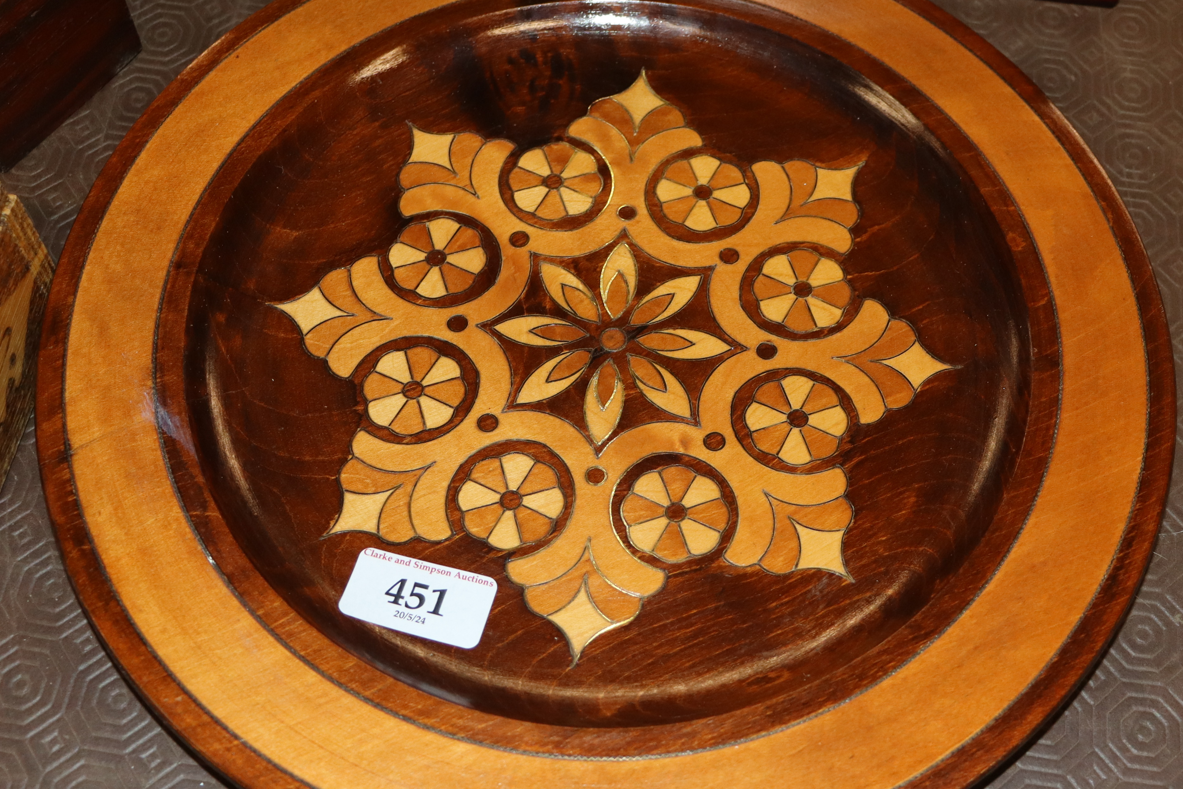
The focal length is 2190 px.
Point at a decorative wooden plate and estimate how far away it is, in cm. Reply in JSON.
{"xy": [606, 406], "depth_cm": 68.7}
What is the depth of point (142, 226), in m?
0.68
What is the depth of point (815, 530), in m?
0.67
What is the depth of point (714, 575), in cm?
65.8
